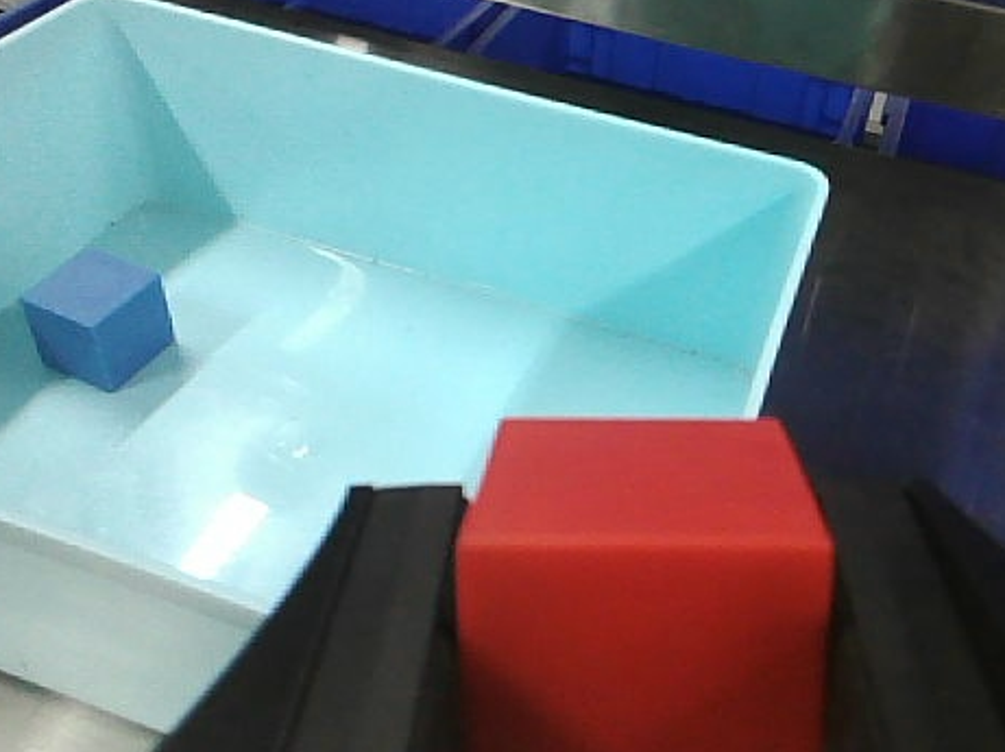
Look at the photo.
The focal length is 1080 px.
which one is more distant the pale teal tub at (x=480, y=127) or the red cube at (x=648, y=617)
the pale teal tub
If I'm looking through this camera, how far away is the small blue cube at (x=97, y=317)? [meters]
0.395 m
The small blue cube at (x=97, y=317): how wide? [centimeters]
5.6 cm
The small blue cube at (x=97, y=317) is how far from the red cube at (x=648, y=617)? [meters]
0.359 m
